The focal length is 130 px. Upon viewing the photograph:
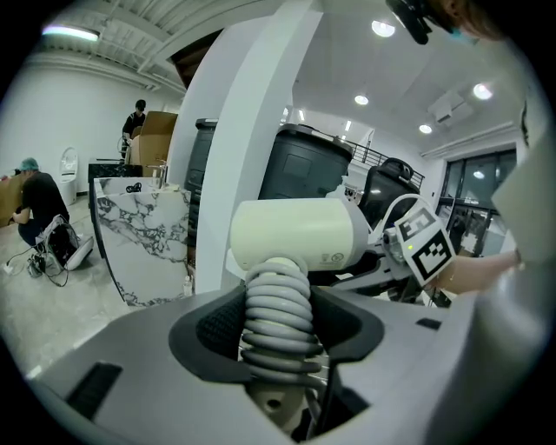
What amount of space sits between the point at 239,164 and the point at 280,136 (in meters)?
0.416

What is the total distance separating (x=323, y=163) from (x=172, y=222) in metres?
0.934

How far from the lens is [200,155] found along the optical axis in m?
0.947

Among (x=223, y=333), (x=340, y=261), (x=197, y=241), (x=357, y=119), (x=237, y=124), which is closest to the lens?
(x=223, y=333)

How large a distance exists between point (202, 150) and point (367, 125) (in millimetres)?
6812

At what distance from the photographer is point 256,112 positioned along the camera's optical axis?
449 mm

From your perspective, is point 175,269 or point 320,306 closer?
point 320,306

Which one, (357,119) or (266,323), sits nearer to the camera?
(266,323)

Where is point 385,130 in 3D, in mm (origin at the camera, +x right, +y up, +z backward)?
(4768, 4082, -4117)

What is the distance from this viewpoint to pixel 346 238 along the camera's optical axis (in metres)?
0.111

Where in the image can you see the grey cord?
[280, 317]

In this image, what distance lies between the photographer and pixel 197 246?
2.315 ft

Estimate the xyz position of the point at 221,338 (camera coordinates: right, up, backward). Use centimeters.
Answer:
(-3.9, -8.0, -6.9)

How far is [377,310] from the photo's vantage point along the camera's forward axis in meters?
0.054

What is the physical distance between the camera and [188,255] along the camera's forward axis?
2.841 ft

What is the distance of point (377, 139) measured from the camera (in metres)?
4.462

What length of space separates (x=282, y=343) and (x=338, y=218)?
11.0cm

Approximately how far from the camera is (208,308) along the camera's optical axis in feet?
0.215

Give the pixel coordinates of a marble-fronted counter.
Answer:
[143,235]
